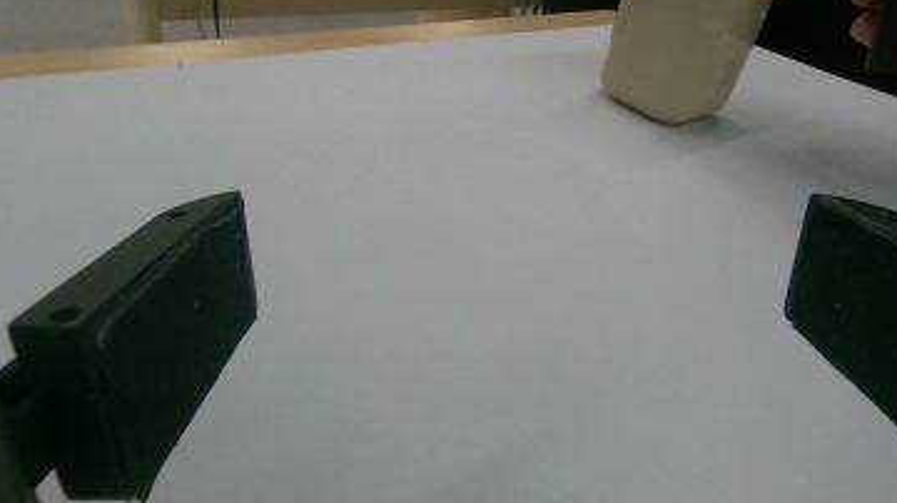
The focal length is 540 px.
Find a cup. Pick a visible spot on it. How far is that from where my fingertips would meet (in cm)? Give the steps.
Where the fingertips would meet: pixel (511, 214), depth ≈ 11.2 cm
Cup: pixel (693, 11), depth ≈ 35.0 cm
Forward = object depth - fingertip depth = 35.0 - 11.2 = 23.8 cm
Right of the fingertips ≈ 14.0 cm
Down from the fingertips ≈ -12.8 cm
Distance = sqrt(forward^2 + right^2 + down^2) = sqrt(23.8^2 + 14.0^2 + (-12.8)^2) = 30.4 cm
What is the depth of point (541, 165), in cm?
32.2
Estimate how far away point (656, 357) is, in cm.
21.0
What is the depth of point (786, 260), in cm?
27.8
